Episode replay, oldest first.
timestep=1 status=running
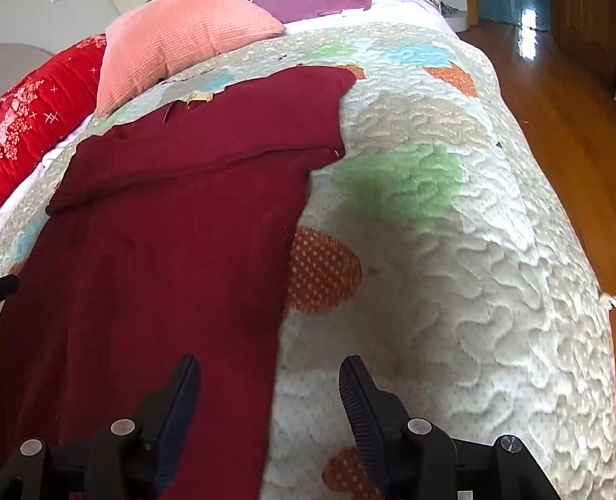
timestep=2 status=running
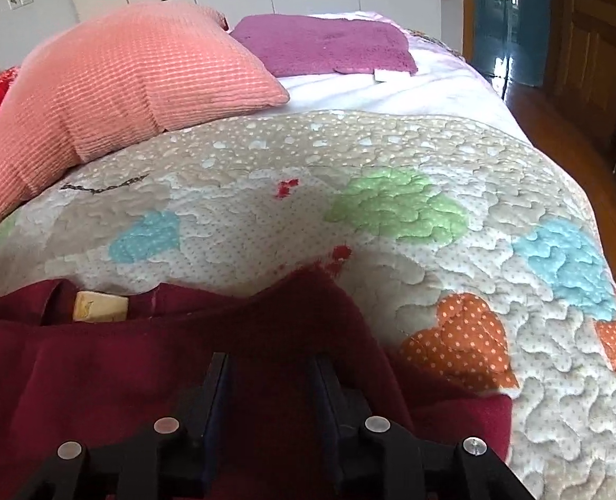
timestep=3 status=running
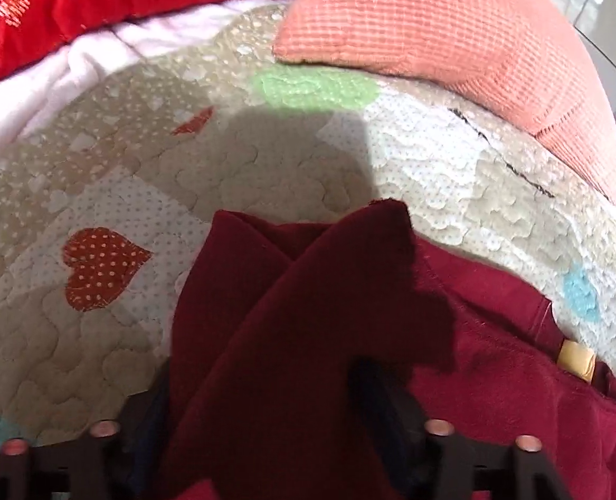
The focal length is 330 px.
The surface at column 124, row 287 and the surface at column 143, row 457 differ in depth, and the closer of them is the surface at column 143, row 457.
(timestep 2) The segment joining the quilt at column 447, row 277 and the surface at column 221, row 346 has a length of 12.1 centimetres.
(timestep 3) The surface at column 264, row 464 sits 8.0 centimetres from the camera.
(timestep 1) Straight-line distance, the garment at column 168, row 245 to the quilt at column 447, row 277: 19.3 centimetres.
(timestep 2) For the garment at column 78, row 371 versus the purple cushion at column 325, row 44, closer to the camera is the garment.
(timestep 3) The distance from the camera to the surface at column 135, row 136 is 17.1 centimetres.
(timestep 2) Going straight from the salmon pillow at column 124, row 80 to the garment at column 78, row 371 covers 27.8 centimetres.
